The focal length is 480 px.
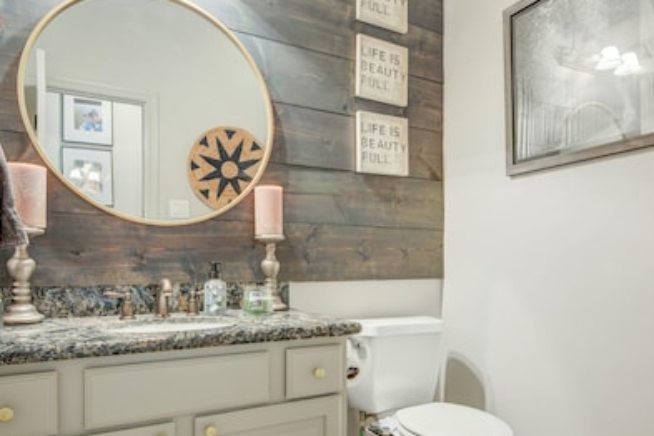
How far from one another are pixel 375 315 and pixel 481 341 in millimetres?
490

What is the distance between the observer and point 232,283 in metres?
1.85

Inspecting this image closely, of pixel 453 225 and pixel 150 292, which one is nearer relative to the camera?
pixel 150 292

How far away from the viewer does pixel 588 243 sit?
1.64m

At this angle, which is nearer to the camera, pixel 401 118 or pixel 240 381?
pixel 240 381

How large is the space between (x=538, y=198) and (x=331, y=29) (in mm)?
1118

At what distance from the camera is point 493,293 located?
201 cm

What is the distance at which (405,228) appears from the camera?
225 cm

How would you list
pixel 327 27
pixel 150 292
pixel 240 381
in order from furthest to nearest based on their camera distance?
pixel 327 27 → pixel 150 292 → pixel 240 381

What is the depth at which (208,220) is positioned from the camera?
184 centimetres

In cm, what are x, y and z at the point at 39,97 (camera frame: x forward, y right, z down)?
(165, -89, -36)

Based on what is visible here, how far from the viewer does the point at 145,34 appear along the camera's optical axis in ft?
5.94

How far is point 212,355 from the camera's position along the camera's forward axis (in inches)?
49.7

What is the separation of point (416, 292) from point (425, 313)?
12cm

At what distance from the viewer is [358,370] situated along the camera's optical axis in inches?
70.3

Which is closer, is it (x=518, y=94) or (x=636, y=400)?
(x=636, y=400)

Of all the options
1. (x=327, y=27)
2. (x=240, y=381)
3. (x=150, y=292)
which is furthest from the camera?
(x=327, y=27)

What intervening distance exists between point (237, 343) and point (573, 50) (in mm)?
1549

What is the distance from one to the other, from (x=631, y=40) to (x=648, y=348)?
1.00 metres

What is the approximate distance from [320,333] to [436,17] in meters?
1.75

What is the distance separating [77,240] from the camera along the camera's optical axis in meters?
1.65

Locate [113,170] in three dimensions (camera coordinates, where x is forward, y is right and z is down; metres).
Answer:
(1.72, -0.70, -0.15)

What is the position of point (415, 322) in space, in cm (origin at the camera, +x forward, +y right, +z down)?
(190, 36, 43)
